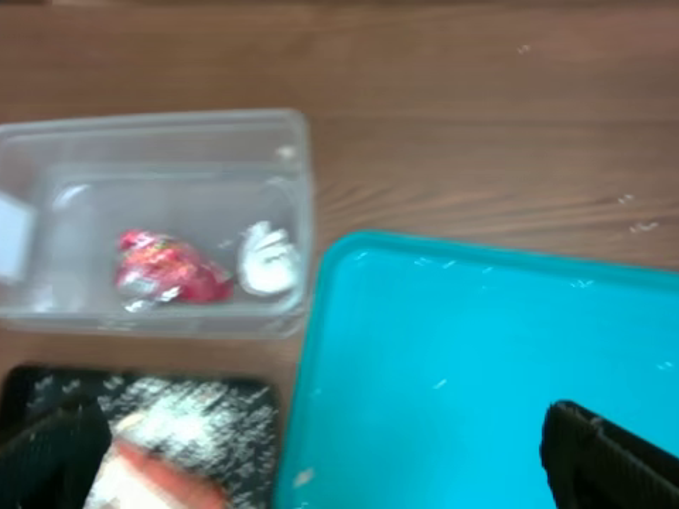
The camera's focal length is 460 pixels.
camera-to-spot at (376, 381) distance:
0.439m.
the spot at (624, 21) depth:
0.548m.
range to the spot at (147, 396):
0.445m.
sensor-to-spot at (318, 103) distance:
0.538m.
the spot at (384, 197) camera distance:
0.498m.
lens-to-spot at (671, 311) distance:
0.442m.
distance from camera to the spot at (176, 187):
0.512m.
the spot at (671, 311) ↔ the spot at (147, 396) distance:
0.511m.
